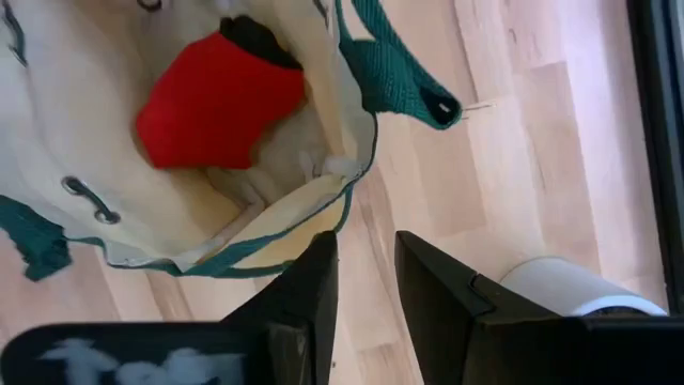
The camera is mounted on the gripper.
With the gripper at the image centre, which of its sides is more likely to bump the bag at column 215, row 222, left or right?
Left.

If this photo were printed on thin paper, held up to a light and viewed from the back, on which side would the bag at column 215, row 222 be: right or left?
Right.

